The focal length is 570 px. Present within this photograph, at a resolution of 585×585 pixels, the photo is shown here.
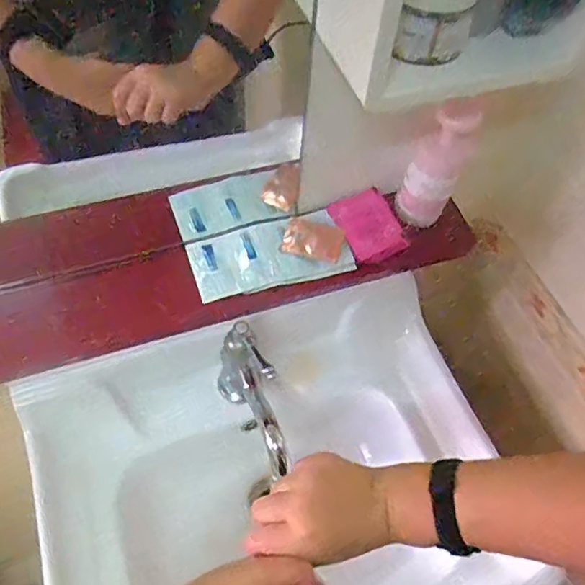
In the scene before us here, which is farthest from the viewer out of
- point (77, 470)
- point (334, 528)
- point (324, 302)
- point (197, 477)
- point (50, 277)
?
point (324, 302)

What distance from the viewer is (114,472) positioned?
779 mm

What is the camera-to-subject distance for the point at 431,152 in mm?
597

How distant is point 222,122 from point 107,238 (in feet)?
1.04

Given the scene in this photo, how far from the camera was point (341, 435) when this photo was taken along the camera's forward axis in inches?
34.96

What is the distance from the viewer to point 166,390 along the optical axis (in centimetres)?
83.5

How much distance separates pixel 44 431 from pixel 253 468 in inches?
11.81

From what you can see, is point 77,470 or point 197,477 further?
point 197,477

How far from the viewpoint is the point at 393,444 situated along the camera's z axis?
0.86 meters

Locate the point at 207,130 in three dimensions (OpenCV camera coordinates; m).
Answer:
(-0.132, -0.253, 0.886)

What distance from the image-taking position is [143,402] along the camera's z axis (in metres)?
0.82

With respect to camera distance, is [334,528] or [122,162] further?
[122,162]

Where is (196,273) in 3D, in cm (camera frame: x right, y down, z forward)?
(-10.6, -2.1, 62.4)

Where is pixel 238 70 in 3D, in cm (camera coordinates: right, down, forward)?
(-8.1, -33.5, 85.8)

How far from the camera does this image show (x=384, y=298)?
2.930 ft

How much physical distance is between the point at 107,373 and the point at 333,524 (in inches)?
17.19

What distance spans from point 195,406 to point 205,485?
0.12 m

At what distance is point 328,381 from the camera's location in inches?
35.90

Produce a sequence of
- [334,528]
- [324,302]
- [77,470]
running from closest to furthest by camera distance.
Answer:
[334,528] → [77,470] → [324,302]

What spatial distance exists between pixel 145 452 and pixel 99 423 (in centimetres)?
7.7

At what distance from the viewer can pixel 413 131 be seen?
0.60 meters

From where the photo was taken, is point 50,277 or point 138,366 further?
point 138,366

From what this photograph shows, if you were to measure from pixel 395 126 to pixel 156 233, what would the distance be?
293 mm
